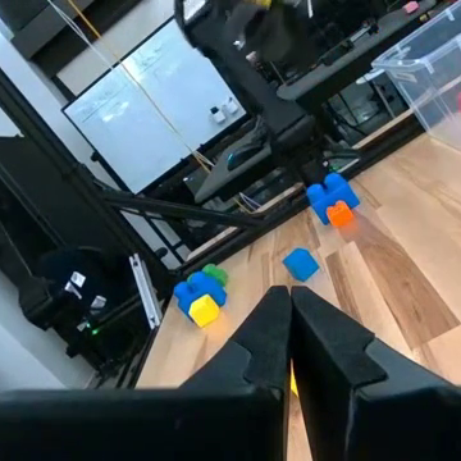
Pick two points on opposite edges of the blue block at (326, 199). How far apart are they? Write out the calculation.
Physical size ≈ 6.5 cm
Endpoints: (312, 208), (350, 186)
Apparent size = √((350 − 312)² + (208 − 186)²) = 44 px
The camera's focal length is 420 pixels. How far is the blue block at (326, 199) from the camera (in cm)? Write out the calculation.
Depth = focal length × physical size / apparent size = 420 × 6.5 / 44 = 62.0 cm
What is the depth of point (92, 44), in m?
3.41
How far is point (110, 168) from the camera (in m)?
3.52
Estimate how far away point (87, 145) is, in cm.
352.6
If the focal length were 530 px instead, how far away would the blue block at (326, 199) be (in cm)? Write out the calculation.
Depth = focal length × physical size / apparent size = 530 × 6.5 / 44 = 78.3 cm
